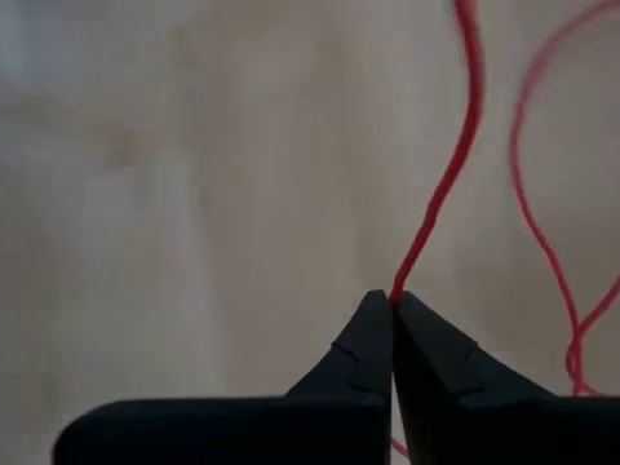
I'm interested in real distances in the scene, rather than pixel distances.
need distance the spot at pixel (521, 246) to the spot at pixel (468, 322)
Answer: 3.7 cm
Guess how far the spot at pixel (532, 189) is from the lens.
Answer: 15.2 cm
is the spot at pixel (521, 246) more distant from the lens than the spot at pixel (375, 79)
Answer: No
